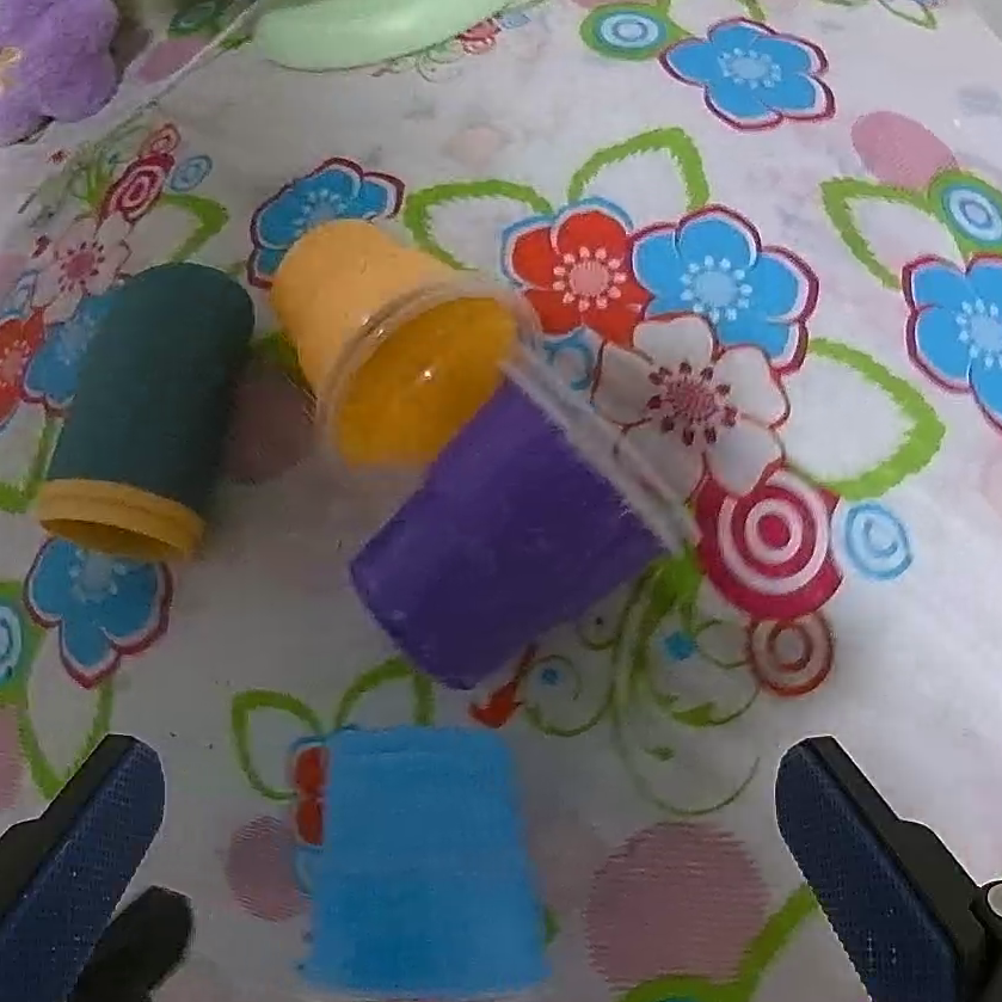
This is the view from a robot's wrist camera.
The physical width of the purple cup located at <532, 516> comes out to 3.1 inches.
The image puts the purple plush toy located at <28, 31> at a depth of 12.8 inches.
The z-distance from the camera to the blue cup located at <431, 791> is 7.0 inches.
